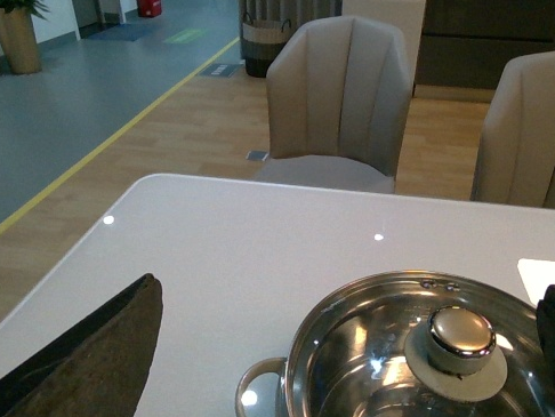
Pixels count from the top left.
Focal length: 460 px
Give a pixel on the lid knob, and its distance along the optical axis in millimeters.
column 461, row 335, 298 millimetres

Quick one: depth of pixel column 525, row 150 (millimeters)?
roughly 1141 millimetres

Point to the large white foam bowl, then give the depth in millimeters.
I can't tell, because I don't see any large white foam bowl.

